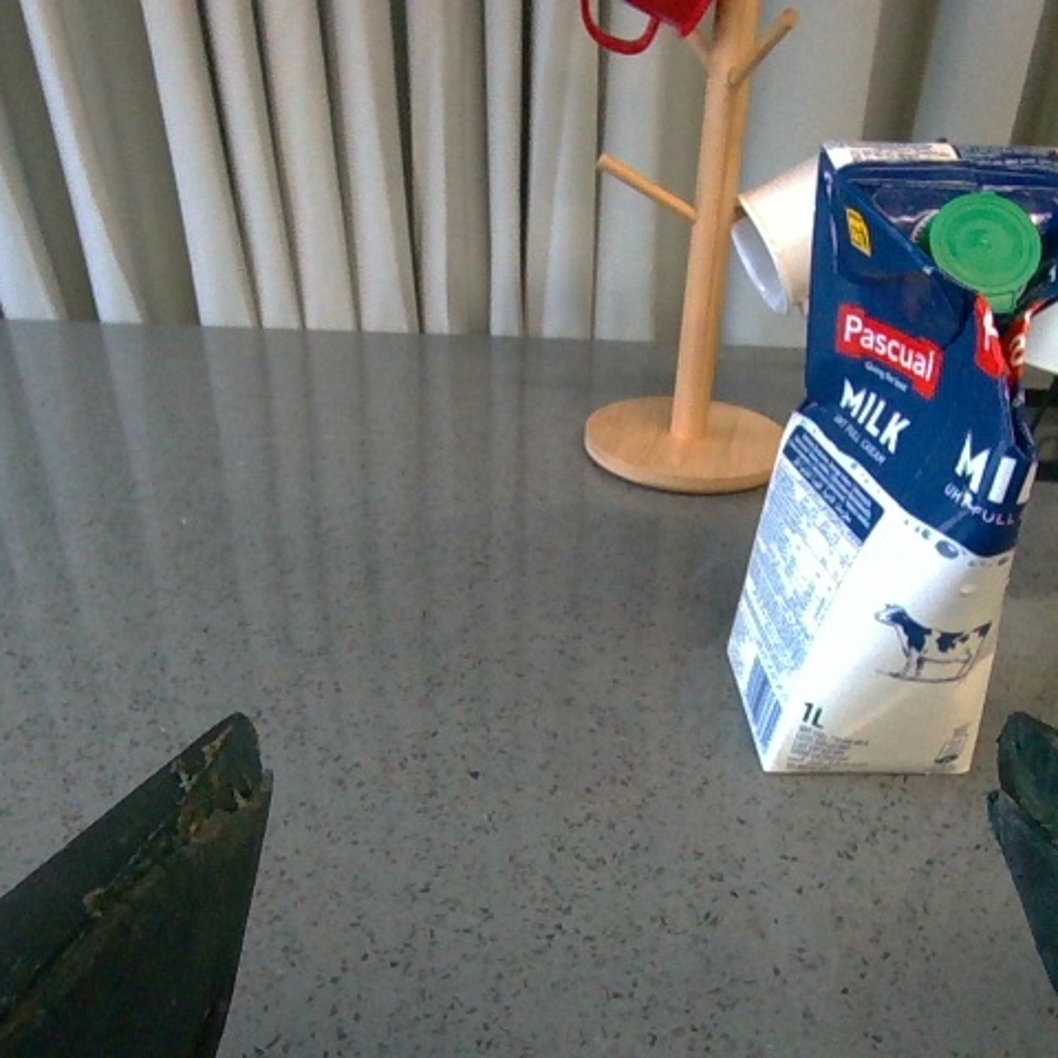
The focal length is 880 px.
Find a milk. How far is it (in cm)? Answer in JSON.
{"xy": [911, 463], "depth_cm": 24.5}
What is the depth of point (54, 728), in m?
0.306
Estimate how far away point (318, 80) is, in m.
0.632
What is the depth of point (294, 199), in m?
0.677
